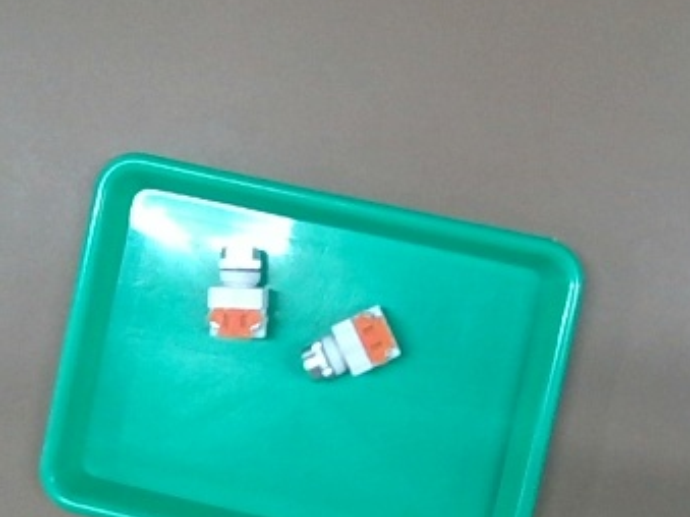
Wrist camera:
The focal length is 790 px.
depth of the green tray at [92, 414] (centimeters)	56.4
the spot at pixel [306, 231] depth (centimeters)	55.8
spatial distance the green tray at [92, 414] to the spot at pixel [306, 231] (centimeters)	20.2
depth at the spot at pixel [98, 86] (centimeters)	57.1
